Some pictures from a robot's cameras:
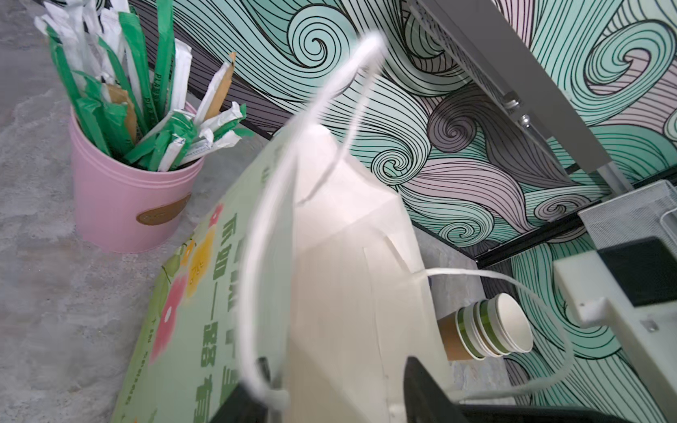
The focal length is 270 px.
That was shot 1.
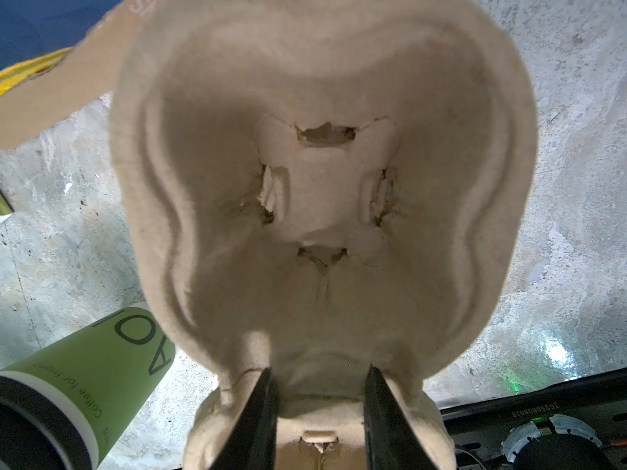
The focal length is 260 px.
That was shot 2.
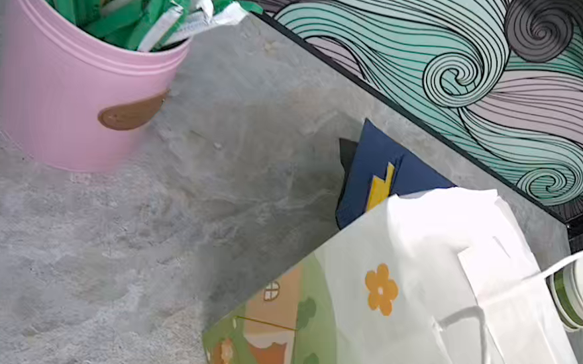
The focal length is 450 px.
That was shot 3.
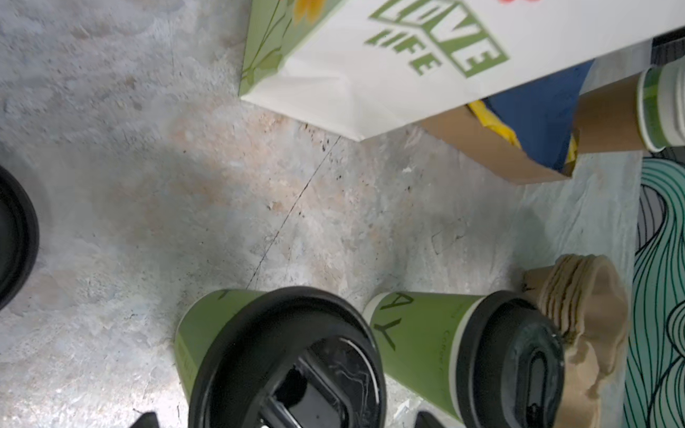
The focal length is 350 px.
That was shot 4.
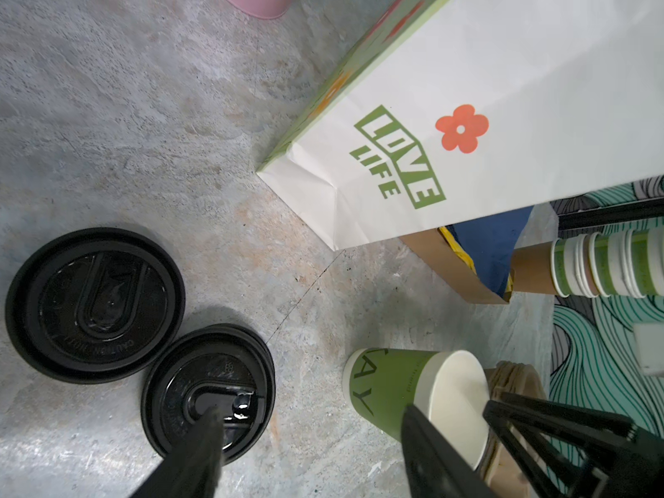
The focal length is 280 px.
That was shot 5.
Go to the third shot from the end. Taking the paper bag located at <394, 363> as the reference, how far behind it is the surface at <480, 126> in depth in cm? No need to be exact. 55
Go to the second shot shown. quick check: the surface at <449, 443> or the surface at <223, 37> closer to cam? surface at <223, 37>
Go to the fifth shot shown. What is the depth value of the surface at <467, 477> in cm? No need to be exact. 6
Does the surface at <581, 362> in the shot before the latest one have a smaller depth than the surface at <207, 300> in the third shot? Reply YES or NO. YES
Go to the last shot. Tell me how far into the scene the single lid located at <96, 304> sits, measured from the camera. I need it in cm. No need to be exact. 15
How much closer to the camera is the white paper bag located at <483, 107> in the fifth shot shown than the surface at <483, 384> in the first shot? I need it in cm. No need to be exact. 45
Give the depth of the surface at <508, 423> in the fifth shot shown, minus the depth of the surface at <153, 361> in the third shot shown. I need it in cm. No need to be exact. -18
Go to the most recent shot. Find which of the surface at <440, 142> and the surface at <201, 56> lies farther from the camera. surface at <201, 56>
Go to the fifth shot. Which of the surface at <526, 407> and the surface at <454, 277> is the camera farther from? surface at <454, 277>
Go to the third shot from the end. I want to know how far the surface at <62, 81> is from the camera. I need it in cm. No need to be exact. 36
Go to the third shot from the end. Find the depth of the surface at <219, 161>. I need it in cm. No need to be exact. 52
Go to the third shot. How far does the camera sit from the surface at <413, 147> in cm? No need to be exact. 70
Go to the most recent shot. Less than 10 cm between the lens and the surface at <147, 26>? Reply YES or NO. NO
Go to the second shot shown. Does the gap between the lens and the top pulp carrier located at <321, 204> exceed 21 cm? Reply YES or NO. NO
